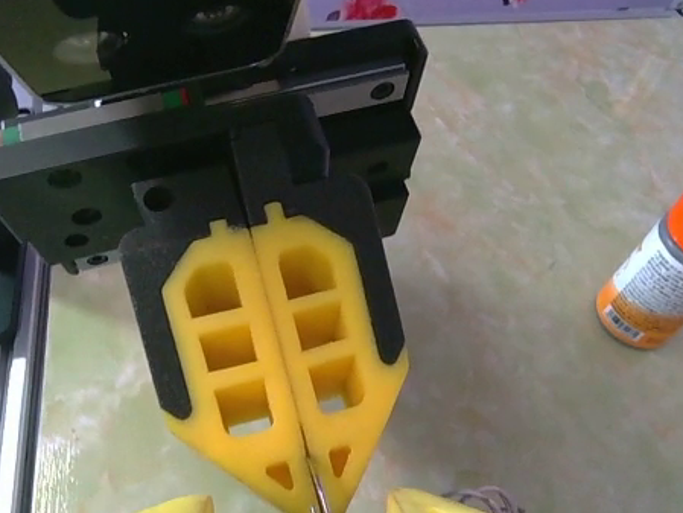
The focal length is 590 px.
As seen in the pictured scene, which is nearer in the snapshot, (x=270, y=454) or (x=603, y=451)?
(x=270, y=454)

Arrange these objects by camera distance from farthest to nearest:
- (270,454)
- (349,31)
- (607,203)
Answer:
(607,203) > (349,31) > (270,454)

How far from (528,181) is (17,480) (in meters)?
0.426

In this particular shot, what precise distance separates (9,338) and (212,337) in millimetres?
305

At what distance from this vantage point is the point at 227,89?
129 mm

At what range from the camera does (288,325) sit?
4.57 inches

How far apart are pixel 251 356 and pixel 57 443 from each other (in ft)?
0.861

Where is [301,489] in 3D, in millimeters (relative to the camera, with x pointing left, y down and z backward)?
(8, 46, -113)

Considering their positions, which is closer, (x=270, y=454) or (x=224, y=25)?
(x=224, y=25)

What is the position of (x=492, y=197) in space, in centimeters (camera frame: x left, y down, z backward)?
(-11.8, -4.6, -48.6)

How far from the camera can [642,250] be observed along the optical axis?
14.87 inches

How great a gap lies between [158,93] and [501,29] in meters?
0.588

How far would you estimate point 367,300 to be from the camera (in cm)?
12.0

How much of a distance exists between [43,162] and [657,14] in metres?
0.768

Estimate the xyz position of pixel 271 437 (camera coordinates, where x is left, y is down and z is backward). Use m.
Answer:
(0.014, 0.035, -0.113)

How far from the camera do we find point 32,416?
1.087 ft

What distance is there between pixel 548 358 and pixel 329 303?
12.56 inches

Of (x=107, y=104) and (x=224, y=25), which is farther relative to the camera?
(x=107, y=104)

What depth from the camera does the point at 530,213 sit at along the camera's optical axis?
1.574 feet

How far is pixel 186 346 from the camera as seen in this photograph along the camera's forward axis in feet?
0.368

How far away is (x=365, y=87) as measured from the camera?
0.140 metres

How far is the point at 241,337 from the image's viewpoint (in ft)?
0.383

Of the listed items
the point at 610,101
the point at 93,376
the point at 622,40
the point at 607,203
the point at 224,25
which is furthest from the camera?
the point at 622,40
